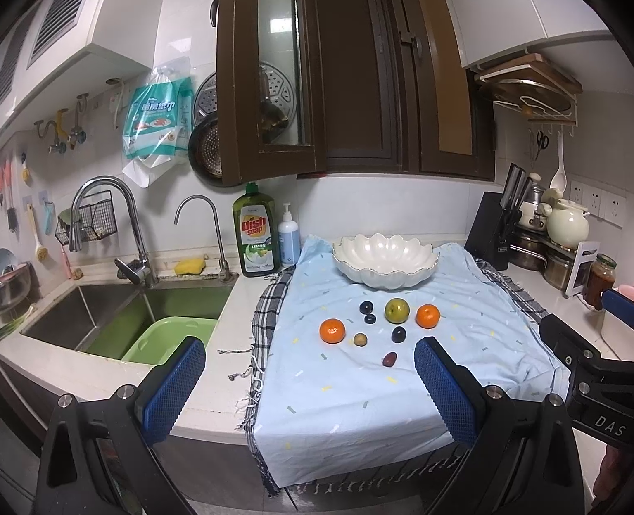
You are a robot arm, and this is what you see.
**Question:** What's the distance to the spot at (141,243) from the camera position? Roughly is fine. Spell it out.
**Answer:** sixty-five centimetres

**Question:** What distance separates the spot at (366,304) from the camera? Roughly is fine. Spell it out.
**Answer:** fifty centimetres

**Question:** Say which is nearer to the lens: the spot at (509,333) or the spot at (315,276).
**Answer:** the spot at (509,333)

**Question:** How far does the camera sit from the spot at (420,174)? Roughly is fine. Spell it out.
**Answer:** seventy-eight centimetres

